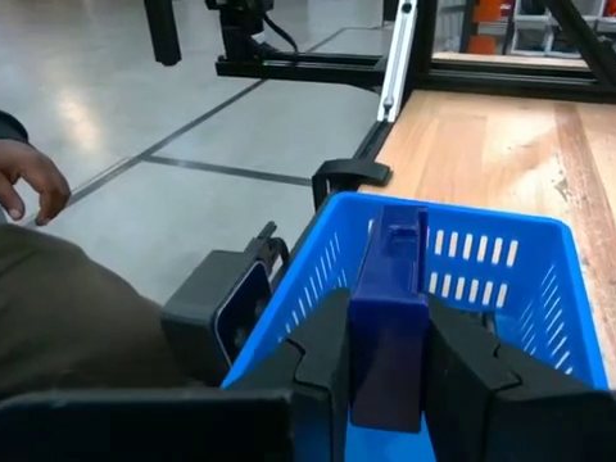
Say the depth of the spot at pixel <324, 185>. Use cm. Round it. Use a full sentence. The camera sees the spot at pixel <324, 185> at a depth of 34 centimetres.
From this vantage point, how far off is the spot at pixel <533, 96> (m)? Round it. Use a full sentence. Measured from the camera, the spot at pixel <533, 96> is 0.46 metres away.
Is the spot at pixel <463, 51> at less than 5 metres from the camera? yes
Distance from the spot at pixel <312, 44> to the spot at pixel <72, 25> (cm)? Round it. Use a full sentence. Measured point to point, the spot at pixel <72, 25> and the spot at pixel <312, 44> are 329 centimetres apart.
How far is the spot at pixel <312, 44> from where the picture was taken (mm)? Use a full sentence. The spot at pixel <312, 44> is at a depth of 3514 millimetres.
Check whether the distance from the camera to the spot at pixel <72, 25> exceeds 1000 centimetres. no
